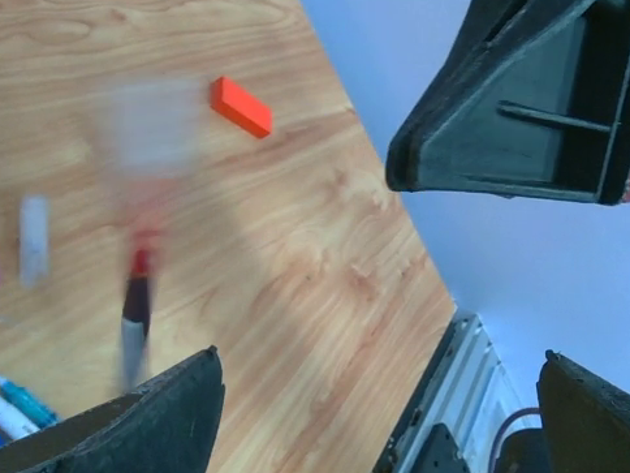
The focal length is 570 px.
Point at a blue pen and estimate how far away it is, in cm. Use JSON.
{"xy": [21, 398], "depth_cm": 24.2}
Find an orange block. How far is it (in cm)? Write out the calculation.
Pixel: (236, 104)
Edges: (211, 86), (271, 130)
Size in pixels = √((271 − 211)² + (130 − 86)²) = 74 px
Actual size ≈ 5.4 cm
Distance from the camera = focal length × actual size / size in pixels = 570 × 5.4 / 74 = 41.6 cm
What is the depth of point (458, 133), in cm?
14.5
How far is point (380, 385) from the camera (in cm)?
49.4
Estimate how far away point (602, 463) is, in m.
0.106
